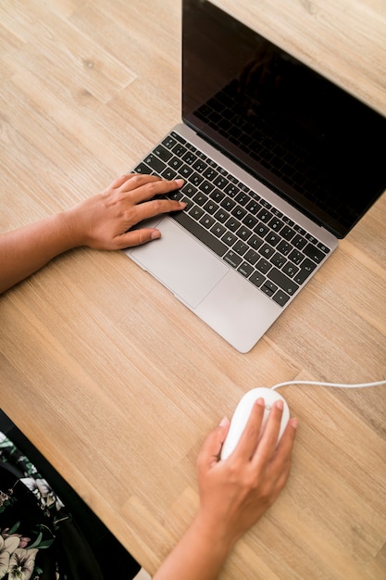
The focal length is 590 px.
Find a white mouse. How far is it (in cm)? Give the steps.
Location: (246, 412)
Edge pixels: (220, 456), (278, 393)
Size in the image = sqrt((278 - 220)^2 + (456 - 393)^2) = 86 px
Physical size ≈ 9.9 cm
Depth = focal length * physical size / size in the image = 590 * 9.9 / 86 = 67.9 cm
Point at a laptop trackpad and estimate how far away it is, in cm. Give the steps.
Location: (180, 263)
Edge pixels: (150, 242), (213, 287)
Size in the image = sqrt((213 - 150)^2 + (287 - 242)^2) = 77 px
Physical size ≈ 9.9 cm
Depth = focal length * physical size / size in the image = 590 * 9.9 / 77 = 75.9 cm
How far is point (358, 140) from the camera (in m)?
0.613
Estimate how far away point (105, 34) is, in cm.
84.9
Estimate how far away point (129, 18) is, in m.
0.852
